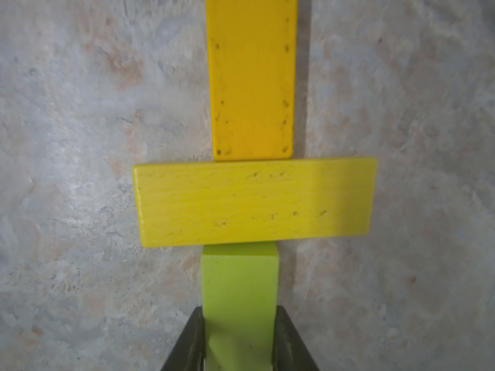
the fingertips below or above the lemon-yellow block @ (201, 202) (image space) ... below
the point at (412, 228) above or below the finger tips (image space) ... above
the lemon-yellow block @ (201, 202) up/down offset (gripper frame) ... up 5.0 cm
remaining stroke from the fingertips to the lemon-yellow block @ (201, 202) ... 0.7 cm
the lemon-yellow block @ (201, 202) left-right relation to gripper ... left
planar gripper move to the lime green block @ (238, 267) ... right 0.0 cm, then up 2.9 cm
